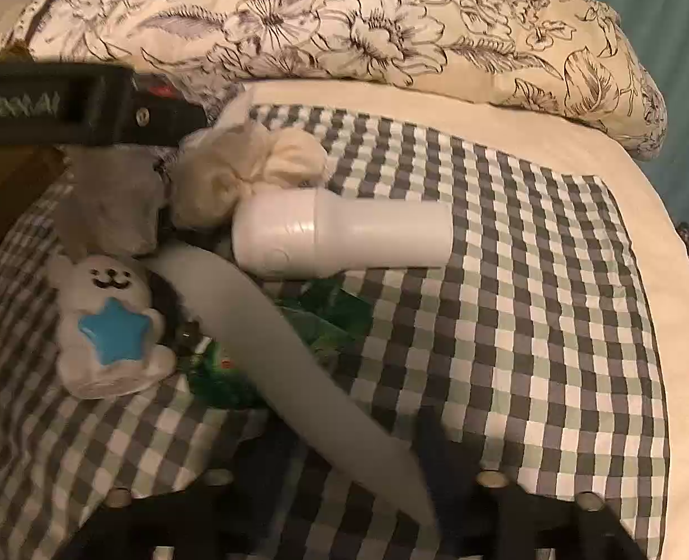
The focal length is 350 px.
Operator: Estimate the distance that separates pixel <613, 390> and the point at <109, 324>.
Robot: 8.8 in
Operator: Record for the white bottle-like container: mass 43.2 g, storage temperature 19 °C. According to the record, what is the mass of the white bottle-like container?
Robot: The recorded mass of the white bottle-like container is 43.2 g.
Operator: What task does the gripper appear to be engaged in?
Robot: The gripper appears to be moving over or reaching towards the assorted items on the cloth, although the exact task is not clear.
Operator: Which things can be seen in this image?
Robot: In view are a white bottle-like container, a white bear-shaped item with a blue star, a green crinkled wrapper, bunched pale fabric items, a checked cloth, a floral-patterned pillow and parts of a gripper.
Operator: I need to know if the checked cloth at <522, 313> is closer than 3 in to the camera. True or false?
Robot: false
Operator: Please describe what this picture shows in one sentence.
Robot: The picture shows a robotic gripper above a checked cloth on which several small items lie, with a floral-patterned cushion or pillow behind them.
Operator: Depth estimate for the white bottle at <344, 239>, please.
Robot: 5.9 in
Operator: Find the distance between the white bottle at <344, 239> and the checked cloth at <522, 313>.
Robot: 3.7 in
